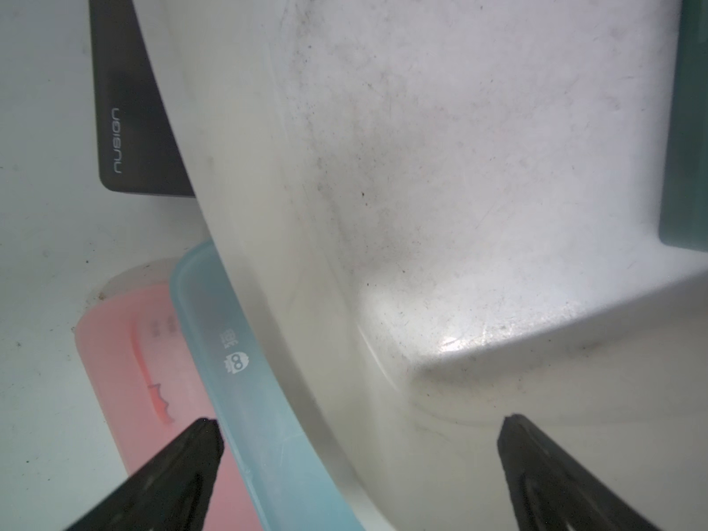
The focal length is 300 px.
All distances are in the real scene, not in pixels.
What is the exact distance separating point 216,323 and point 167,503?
82 millimetres

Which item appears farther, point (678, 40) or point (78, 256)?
point (78, 256)

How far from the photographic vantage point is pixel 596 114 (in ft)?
0.473

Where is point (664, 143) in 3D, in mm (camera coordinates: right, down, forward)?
(157, -58, 144)

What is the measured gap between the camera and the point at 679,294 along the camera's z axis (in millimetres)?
155

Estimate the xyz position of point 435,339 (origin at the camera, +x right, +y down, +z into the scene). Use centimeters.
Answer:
(4.7, 3.9, 16.9)

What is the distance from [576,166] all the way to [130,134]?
0.218 metres

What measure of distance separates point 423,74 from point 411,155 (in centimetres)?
3.7

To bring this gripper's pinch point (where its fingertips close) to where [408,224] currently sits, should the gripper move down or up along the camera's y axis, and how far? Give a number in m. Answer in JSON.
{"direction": "up", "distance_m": 0.070}

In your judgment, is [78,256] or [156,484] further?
[78,256]

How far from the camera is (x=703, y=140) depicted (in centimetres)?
13.0

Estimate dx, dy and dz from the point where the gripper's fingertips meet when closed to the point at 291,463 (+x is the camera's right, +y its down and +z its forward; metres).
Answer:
(-0.035, 0.045, 0.058)

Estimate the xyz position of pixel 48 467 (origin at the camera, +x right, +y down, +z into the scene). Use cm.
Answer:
(-19.4, 12.0, 19.6)

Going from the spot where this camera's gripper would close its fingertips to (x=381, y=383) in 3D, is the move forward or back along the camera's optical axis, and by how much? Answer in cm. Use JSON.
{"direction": "forward", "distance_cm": 7.1}

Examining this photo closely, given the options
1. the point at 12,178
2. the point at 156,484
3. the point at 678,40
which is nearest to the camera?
the point at 156,484

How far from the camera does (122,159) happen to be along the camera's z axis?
14.1 cm

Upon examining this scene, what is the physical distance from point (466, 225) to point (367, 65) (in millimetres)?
91

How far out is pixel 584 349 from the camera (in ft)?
0.539

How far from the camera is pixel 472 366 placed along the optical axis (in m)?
0.170

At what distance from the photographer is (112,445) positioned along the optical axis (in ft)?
0.629

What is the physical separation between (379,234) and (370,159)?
0.122ft

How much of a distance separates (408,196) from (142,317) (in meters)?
0.158

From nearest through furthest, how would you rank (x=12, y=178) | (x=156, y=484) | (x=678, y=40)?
(x=156, y=484)
(x=678, y=40)
(x=12, y=178)

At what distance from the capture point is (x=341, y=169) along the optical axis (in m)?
0.157

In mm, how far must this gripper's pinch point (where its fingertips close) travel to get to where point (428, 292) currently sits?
86

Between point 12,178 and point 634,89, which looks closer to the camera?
point 634,89

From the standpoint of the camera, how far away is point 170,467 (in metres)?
0.075
